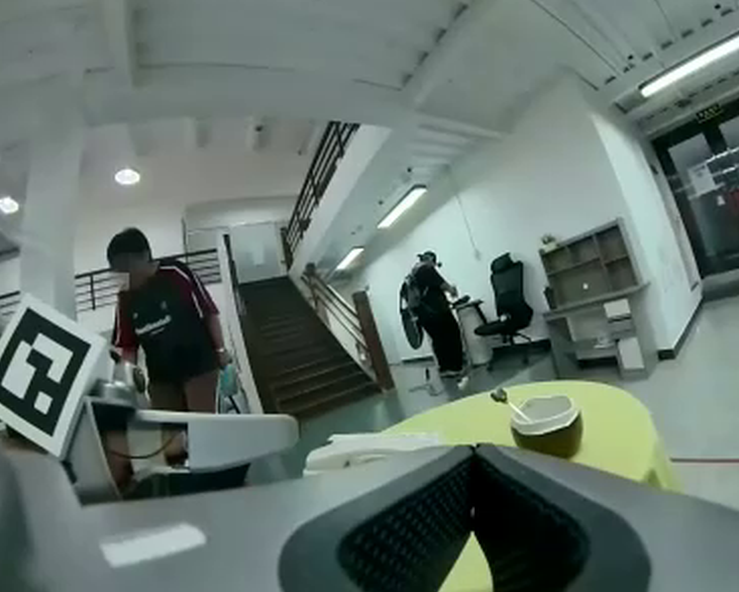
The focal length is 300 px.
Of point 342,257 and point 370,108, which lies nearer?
point 370,108

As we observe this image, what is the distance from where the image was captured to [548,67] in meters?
2.000

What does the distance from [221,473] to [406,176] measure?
13.220 feet

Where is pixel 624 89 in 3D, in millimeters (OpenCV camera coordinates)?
(2349, -2143, 1955)

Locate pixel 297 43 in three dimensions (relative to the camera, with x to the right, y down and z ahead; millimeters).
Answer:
(-568, -1587, 1715)

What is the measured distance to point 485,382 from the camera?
7.805ft

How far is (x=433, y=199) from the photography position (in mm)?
4140

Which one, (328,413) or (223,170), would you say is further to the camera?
(223,170)

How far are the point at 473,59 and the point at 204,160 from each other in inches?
308.34

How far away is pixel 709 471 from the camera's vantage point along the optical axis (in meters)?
0.572

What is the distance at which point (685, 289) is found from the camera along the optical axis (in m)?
2.018

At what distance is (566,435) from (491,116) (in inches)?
129.91

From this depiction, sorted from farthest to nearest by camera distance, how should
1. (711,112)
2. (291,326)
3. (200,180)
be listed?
1. (200,180)
2. (291,326)
3. (711,112)

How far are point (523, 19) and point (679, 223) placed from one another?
3237 millimetres

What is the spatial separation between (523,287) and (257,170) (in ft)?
25.456

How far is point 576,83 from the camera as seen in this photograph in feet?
6.552

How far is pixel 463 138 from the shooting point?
312.1cm

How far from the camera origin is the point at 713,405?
861mm

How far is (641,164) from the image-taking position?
2219mm

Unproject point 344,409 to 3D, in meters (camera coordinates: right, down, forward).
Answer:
(-0.297, 1.168, 3.181)

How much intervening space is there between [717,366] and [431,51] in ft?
10.044

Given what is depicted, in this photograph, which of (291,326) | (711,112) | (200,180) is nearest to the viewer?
(711,112)

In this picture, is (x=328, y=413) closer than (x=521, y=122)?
No
